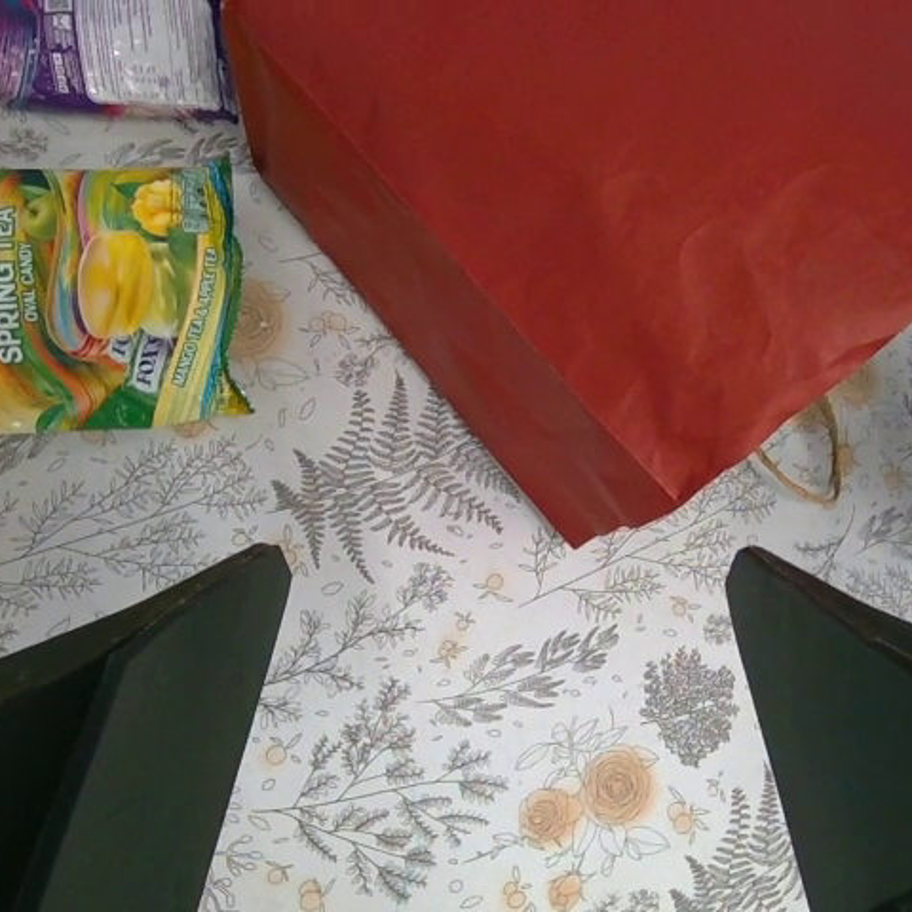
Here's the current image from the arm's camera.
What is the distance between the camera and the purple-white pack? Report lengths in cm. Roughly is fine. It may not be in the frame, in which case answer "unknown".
35 centimeters
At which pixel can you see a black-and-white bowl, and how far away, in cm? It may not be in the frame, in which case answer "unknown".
unknown
